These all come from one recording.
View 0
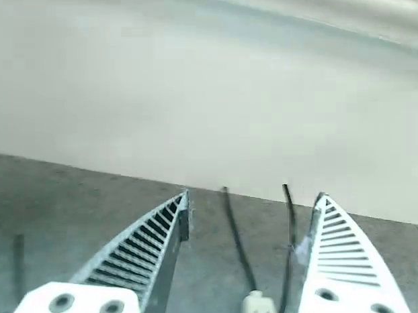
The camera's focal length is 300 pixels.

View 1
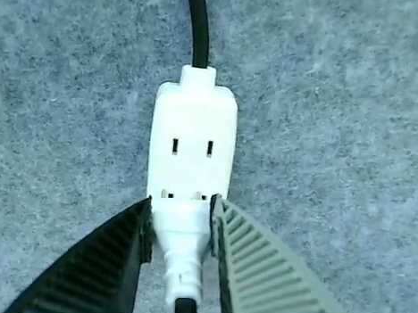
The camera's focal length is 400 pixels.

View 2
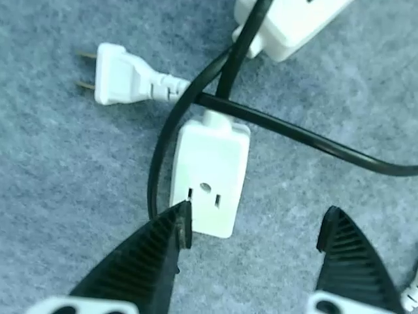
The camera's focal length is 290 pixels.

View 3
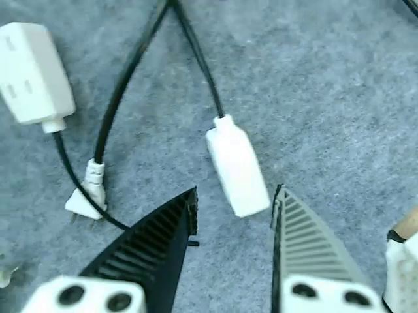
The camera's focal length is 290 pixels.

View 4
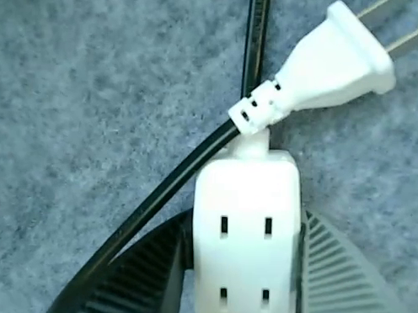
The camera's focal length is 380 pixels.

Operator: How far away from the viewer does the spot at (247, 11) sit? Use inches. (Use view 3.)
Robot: 6.1 inches
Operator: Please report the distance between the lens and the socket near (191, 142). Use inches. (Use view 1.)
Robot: 5.4 inches
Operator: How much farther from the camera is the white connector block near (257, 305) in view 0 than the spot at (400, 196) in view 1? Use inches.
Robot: 4.8 inches
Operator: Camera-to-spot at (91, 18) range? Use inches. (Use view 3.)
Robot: 6.2 inches
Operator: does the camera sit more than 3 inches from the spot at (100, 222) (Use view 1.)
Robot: Yes
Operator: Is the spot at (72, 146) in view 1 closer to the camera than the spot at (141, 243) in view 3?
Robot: No
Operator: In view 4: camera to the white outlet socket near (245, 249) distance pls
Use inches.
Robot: 4.0 inches
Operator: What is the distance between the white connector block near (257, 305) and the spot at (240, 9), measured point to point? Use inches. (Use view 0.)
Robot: 10.7 inches
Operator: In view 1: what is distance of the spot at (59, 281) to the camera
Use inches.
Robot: 3.6 inches
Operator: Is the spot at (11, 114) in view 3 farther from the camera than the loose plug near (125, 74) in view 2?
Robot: Yes
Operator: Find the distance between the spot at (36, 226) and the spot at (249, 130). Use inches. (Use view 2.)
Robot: 4.7 inches
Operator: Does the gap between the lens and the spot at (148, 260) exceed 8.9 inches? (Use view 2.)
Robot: No
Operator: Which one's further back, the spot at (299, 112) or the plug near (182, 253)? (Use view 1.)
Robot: The spot at (299, 112)
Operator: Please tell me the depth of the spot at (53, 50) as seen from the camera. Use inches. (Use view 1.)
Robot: 5.6 inches
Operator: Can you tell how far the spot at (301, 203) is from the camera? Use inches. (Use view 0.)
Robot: 15.9 inches
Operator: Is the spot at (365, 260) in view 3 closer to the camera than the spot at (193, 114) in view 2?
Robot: No
